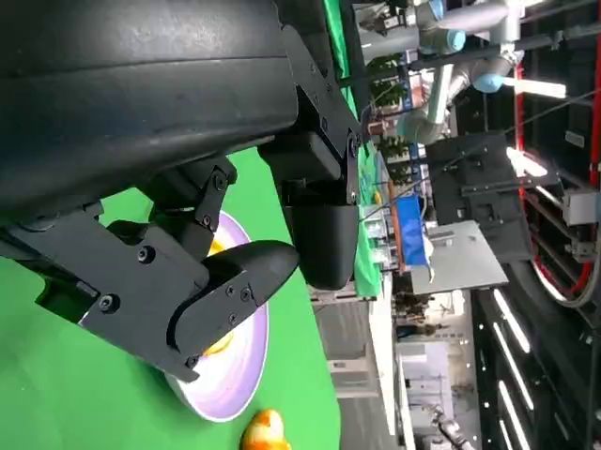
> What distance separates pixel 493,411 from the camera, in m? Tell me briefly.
About 5.36 m from the camera.
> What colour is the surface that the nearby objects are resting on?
The nearby objects are resting on a bright green surface.
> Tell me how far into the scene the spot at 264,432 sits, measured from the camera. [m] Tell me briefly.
0.40 m, roughly.
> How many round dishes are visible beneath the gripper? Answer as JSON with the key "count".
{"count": 1}
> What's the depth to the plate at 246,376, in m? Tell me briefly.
Approximately 0.39 m.
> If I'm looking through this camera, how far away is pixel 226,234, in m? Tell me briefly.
Depth: 0.41 m.
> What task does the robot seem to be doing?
The robot seems to be handling food-like items on or around a dish, perhaps picking them up or placing them.
